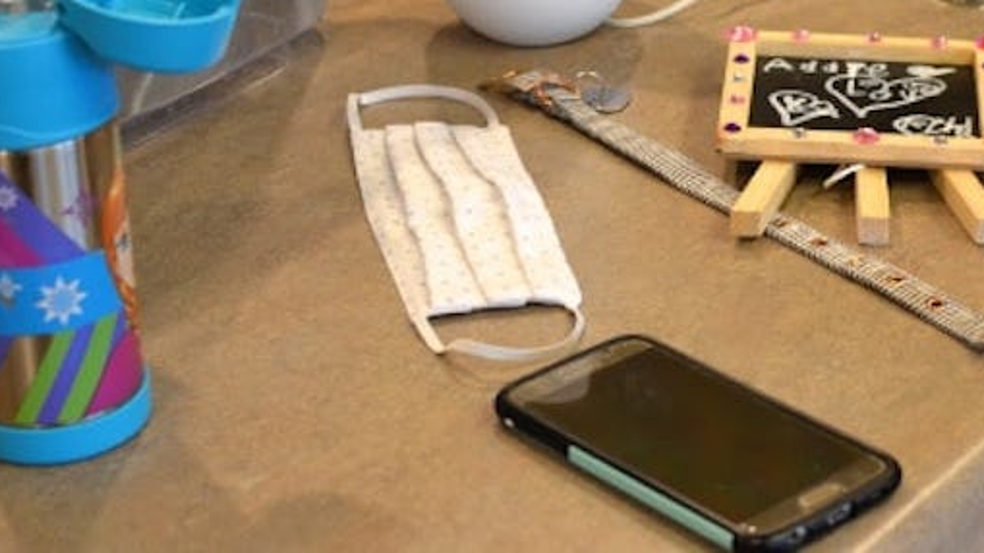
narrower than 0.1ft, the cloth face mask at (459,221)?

no

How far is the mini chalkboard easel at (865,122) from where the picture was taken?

5.1ft

